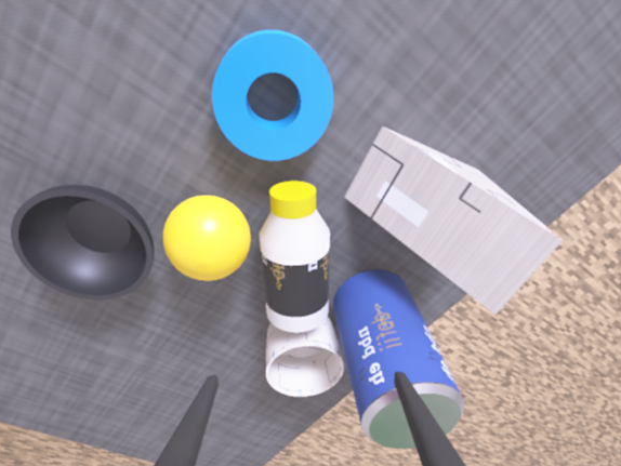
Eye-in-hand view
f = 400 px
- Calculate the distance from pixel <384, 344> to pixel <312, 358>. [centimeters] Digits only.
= 12.7
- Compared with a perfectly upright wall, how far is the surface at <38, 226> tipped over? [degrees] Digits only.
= 33
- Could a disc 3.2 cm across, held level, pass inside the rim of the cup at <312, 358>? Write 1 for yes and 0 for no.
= 1
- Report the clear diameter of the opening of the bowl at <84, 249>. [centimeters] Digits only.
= 7.7
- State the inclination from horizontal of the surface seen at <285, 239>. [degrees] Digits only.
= 36
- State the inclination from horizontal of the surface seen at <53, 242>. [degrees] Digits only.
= 47
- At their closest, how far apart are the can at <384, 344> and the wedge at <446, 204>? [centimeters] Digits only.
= 4.4
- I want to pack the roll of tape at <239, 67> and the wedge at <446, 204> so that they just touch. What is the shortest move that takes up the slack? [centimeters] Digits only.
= 3.9
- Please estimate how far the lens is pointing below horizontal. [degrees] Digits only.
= 59
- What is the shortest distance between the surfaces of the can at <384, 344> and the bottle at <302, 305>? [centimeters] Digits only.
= 1.0
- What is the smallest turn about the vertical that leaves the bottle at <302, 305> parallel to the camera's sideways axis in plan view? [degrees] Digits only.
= 89
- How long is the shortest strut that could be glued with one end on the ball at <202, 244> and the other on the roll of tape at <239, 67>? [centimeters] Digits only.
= 3.4
